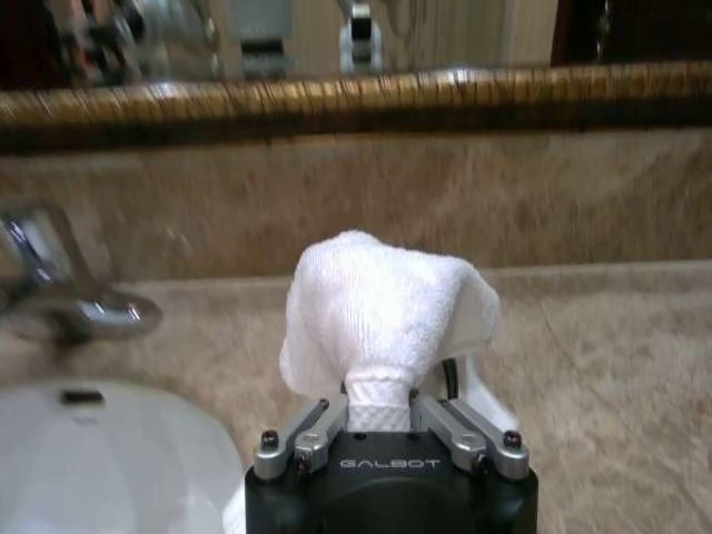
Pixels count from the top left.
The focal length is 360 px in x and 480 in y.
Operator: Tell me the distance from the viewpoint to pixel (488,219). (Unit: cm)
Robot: 46.9 cm
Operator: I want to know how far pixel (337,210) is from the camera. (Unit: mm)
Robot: 464 mm
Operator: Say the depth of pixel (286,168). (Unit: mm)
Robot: 447 mm
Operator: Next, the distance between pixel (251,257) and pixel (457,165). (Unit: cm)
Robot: 28.4 cm
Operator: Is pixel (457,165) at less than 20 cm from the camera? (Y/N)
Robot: N
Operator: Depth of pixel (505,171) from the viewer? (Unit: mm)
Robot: 449 mm
